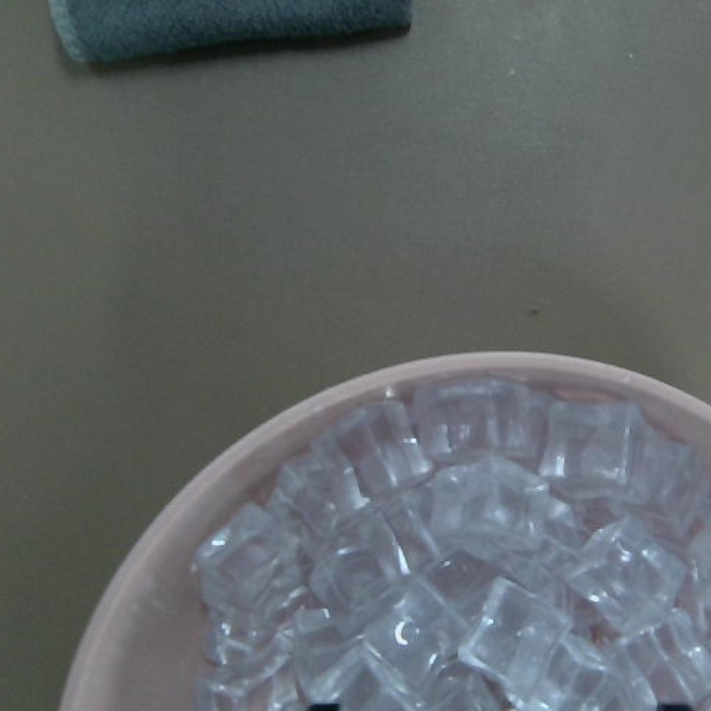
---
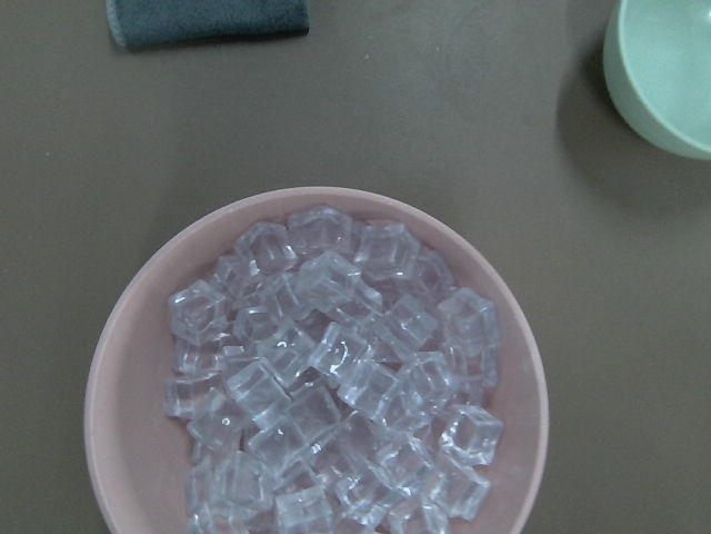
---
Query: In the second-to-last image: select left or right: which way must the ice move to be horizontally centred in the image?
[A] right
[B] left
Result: B
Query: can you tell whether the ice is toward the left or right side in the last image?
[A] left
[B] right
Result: A
